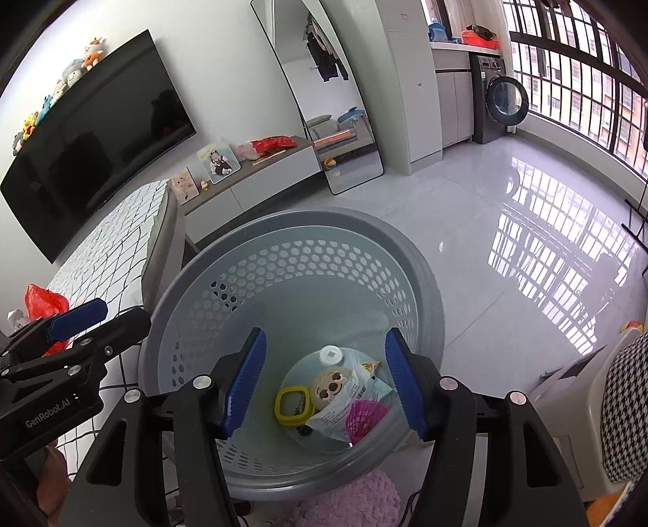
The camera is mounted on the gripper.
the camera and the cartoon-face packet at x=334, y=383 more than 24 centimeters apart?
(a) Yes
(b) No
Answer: (a)
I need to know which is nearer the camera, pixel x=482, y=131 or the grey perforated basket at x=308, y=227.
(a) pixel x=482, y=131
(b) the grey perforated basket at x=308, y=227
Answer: (b)
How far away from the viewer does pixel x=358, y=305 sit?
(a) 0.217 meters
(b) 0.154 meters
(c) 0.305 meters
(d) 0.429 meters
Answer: (c)
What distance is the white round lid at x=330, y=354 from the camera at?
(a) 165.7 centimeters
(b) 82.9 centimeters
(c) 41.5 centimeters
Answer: (c)
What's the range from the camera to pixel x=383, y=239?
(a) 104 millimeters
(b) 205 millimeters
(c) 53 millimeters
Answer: (b)
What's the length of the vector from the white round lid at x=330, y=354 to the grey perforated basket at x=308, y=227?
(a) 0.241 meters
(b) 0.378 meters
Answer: (a)
